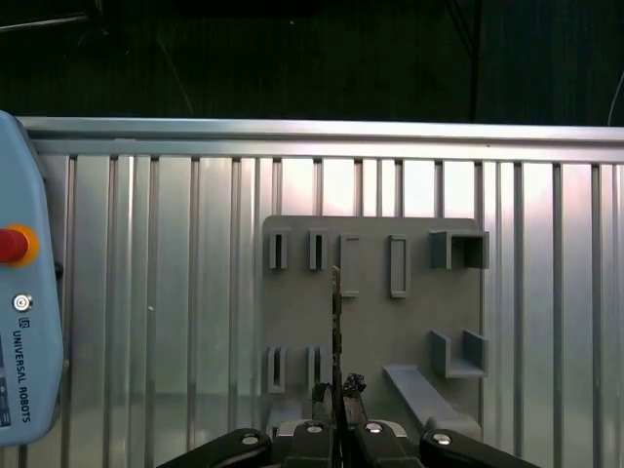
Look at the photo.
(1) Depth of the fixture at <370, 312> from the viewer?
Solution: about 36.5 cm
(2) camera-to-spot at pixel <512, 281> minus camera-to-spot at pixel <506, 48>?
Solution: about -83.8 cm
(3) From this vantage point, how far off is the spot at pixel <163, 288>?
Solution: about 36.7 cm
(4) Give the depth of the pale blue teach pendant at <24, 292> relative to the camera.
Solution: about 32.9 cm
